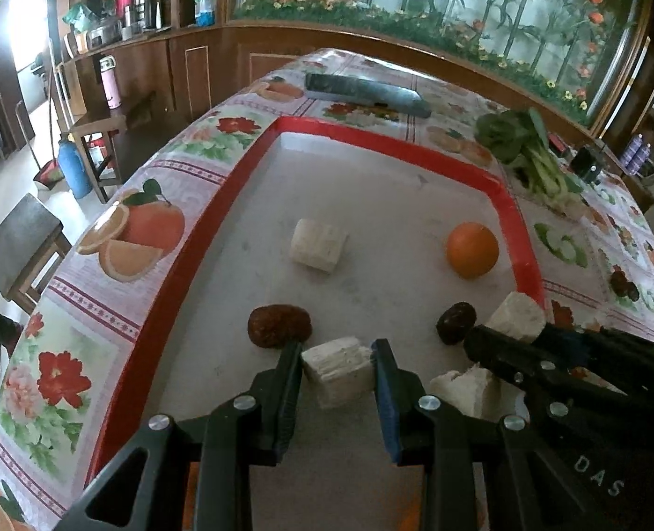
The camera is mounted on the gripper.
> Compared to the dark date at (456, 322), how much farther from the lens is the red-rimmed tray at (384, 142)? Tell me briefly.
About 7.5 cm further away.
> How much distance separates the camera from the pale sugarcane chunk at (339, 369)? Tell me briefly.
About 10.0 cm.
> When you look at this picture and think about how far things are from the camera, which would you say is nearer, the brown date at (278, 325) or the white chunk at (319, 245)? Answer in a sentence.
The brown date is nearer the lens.
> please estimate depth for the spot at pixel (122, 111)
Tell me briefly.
Estimated at 82.7 cm.
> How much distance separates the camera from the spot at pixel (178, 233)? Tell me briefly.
Approximately 16.0 cm.
